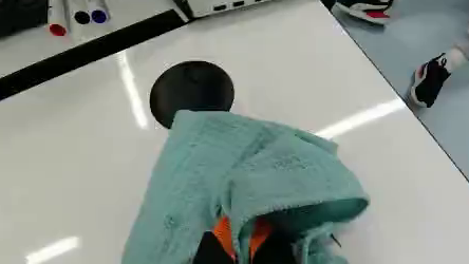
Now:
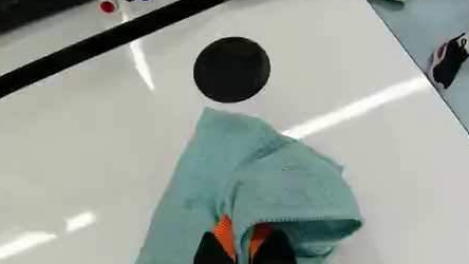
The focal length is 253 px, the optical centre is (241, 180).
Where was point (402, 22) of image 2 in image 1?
[382, 44]
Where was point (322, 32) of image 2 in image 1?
[290, 55]
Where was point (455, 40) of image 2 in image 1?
[435, 60]
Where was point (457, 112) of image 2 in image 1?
[442, 130]
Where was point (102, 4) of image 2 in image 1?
[52, 28]
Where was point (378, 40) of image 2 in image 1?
[350, 63]
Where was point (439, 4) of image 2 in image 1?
[418, 26]
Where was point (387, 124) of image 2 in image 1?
[362, 155]
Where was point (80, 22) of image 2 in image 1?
[28, 47]
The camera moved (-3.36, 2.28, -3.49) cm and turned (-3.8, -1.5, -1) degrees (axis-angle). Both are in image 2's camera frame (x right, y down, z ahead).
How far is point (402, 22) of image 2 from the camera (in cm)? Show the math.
Match in image 1: (382, 44)
Lens distortion: small
With the camera's turn undone = (382, 44) rotated by (3.8, 1.5, 1) degrees = (399, 22)
Parallax in x = 399 - 402 = -3 px, too small to triangulate
Estimated depth ≈ 123.7 cm
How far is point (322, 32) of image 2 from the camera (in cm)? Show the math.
Match in image 1: (290, 55)
Lens distortion: small
With the camera's turn undone = (290, 55) rotated by (3.8, 1.5, 1) degrees = (301, 34)
Parallax in x = 301 - 322 = -21 px
Pixels from centre = 301 - 241 = 60 px
Depth = (focal length · move right - pixels from centre · move ahead) / parallax = (253 · (-3.36) - 60 · (-3.49)) / (-21) = (-850.08 - (-209.4)) / (-21) = -640.68 / (-21) = 30.5 cm
